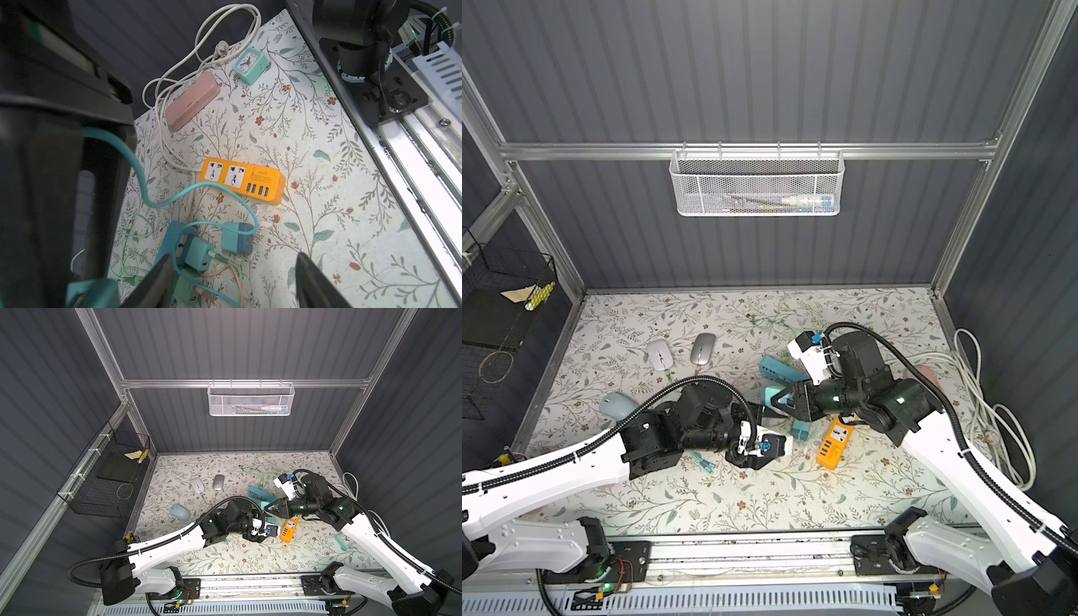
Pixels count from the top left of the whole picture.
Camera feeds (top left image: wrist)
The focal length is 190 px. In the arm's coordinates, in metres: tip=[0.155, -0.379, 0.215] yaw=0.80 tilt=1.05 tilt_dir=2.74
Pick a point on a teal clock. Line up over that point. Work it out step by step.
Teal clock: at (250, 64)
Where the gripper would land: (315, 259)
Error right in the picture: about -0.057 m
Error up in the picture: about 0.354 m
Picture right, in the arm's axes = (cos(yaw), sin(yaw)) = (cos(0.80), sin(0.80)) = (0.697, 0.717)
Picture up, in the arm's axes = (-sin(yaw), cos(yaw)) = (-0.717, 0.697)
Move = error right * picture right + error up * picture up = -0.057 * (0.697, 0.717) + 0.354 * (-0.717, 0.697) = (-0.294, 0.206) m
Target = tip + move = (0.155, -0.379) + (-0.294, 0.206) = (-0.139, -0.173) m
Distance to move = sqrt((-0.294)^2 + 0.206^2) = 0.359 m
Already lined up (within 0.02 m)? 0.359 >= 0.02, so no
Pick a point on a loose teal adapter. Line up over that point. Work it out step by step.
Loose teal adapter: at (236, 238)
Where the gripper would land: (315, 259)
Error right in the picture: about -0.101 m
Error up in the picture: about 0.027 m
Picture right, in the arm's axes = (cos(yaw), sin(yaw)) = (cos(0.80), sin(0.80)) = (0.697, 0.717)
Picture up, in the arm's axes = (-sin(yaw), cos(yaw)) = (-0.717, 0.697)
Move = error right * picture right + error up * picture up = -0.101 * (0.697, 0.717) + 0.027 * (-0.717, 0.697) = (-0.090, -0.054) m
Target = tip + move = (0.155, -0.379) + (-0.090, -0.054) = (0.065, -0.433) m
Distance to move = sqrt((-0.090)^2 + (-0.054)^2) = 0.105 m
Already lined up (within 0.02 m)? 0.105 >= 0.02, so no
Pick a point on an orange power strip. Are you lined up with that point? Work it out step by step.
Orange power strip: at (241, 177)
Where the gripper would land: (315, 259)
Error right in the picture: about -0.088 m
Error up in the picture: about 0.115 m
Picture right, in the arm's axes = (cos(yaw), sin(yaw)) = (cos(0.80), sin(0.80)) = (0.697, 0.717)
Picture up, in the arm's axes = (-sin(yaw), cos(yaw)) = (-0.717, 0.697)
Move = error right * picture right + error up * picture up = -0.088 * (0.697, 0.717) + 0.115 * (-0.717, 0.697) = (-0.144, 0.017) m
Target = tip + move = (0.155, -0.379) + (-0.144, 0.017) = (0.011, -0.362) m
Distance to move = sqrt((-0.144)^2 + 0.017^2) = 0.145 m
Lined up (within 0.02 m)? 0.145 >= 0.02, so no
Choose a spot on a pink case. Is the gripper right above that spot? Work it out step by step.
Pink case: at (192, 100)
Where the gripper would land: (315, 259)
Error right in the picture: about -0.217 m
Error up in the picture: about 0.333 m
Picture right, in the arm's axes = (cos(yaw), sin(yaw)) = (cos(0.80), sin(0.80)) = (0.697, 0.717)
Picture up, in the arm's axes = (-sin(yaw), cos(yaw)) = (-0.717, 0.697)
Move = error right * picture right + error up * picture up = -0.217 * (0.697, 0.717) + 0.333 * (-0.717, 0.697) = (-0.390, 0.077) m
Target = tip + move = (0.155, -0.379) + (-0.390, 0.077) = (-0.235, -0.302) m
Distance to move = sqrt((-0.390)^2 + 0.077^2) = 0.398 m
Lined up (within 0.02 m)? 0.398 >= 0.02, so no
